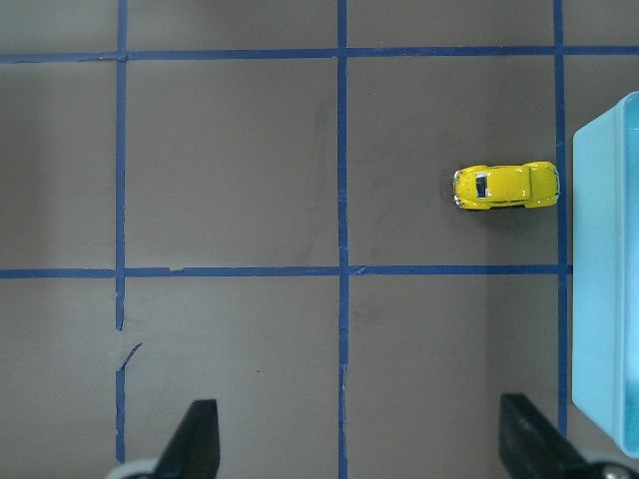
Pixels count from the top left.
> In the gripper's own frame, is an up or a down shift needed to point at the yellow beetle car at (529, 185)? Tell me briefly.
Move the gripper up.
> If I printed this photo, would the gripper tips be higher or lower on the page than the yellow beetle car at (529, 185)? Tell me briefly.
In the photo, the gripper tips appear lower than the yellow beetle car at (529, 185).
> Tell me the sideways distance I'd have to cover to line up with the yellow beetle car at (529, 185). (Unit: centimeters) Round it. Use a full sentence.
The horizontal offset in the image from the tool tip to the yellow beetle car at (529, 185) is 20 centimeters right.
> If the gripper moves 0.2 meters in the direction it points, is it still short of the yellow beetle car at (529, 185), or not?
Yes
